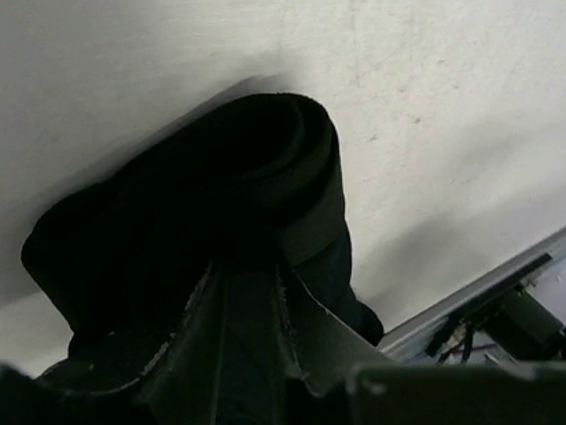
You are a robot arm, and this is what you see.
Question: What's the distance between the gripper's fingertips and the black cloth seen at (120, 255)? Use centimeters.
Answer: 3.6 cm.

